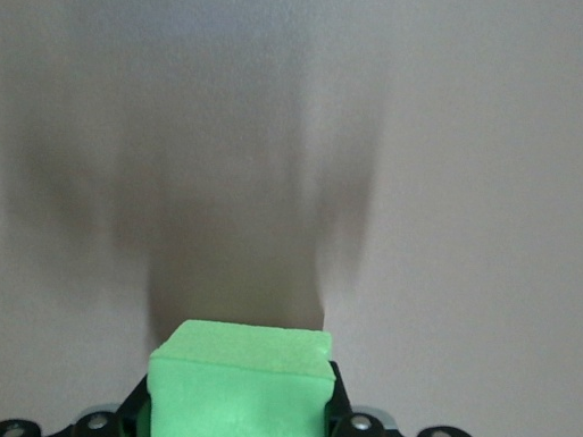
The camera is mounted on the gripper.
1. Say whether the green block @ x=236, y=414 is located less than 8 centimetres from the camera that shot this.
No
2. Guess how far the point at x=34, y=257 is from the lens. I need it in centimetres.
16.9 centimetres
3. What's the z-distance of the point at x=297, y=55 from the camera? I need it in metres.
0.168 metres
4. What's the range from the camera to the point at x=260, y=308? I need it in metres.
0.186 metres
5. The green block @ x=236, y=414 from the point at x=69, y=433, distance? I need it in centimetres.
4.5 centimetres
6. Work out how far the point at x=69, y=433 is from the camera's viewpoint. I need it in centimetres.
11.3 centimetres
